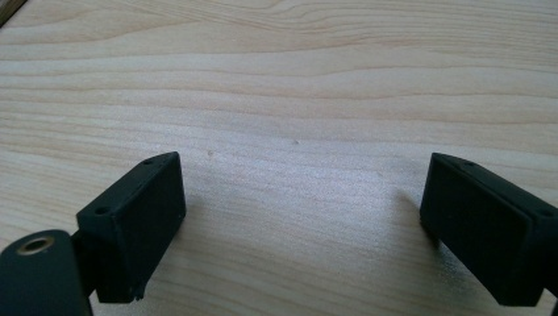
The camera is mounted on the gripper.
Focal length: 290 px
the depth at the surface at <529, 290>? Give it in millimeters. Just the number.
61
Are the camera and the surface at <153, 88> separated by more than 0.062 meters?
Yes.
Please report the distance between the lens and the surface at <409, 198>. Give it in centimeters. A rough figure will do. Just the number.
10
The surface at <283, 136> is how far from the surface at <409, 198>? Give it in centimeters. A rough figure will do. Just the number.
5
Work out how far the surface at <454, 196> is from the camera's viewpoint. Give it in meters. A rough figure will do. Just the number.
0.08
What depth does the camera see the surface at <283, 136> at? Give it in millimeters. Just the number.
115
